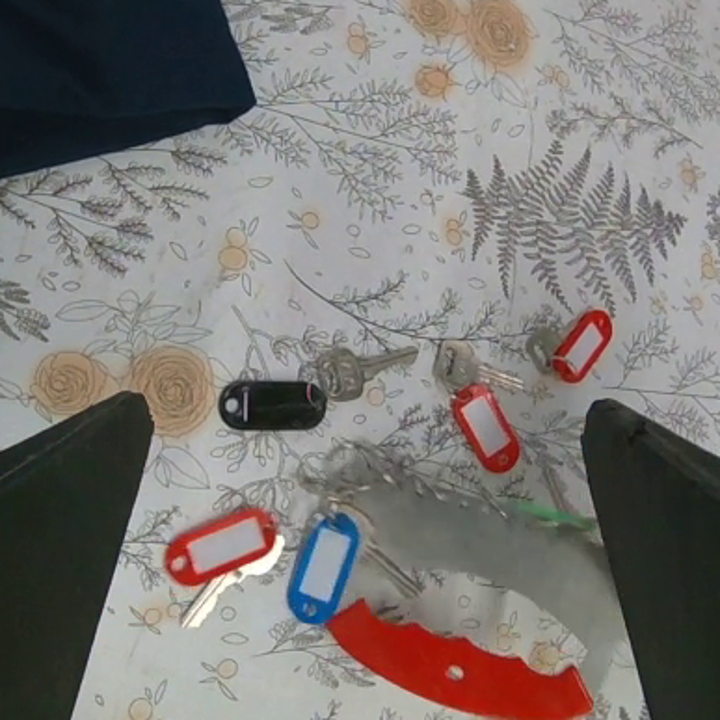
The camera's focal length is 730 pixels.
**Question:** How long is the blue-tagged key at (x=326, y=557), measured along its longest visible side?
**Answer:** Looks like 5.0 centimeters.

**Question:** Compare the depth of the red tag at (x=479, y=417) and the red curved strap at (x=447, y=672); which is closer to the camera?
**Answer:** The red curved strap, by the look of it.

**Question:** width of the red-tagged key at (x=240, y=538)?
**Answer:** Just about 2.2 centimeters.

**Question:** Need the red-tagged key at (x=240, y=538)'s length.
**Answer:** Approximately 4.7 centimeters.

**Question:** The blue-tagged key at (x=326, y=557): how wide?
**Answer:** I'd say 2.5 centimeters.

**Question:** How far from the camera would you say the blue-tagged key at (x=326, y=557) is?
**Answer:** Around 32.4 centimeters.

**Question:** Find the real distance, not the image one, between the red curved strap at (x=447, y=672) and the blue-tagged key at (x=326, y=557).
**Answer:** That's roughly 7.1 centimeters.

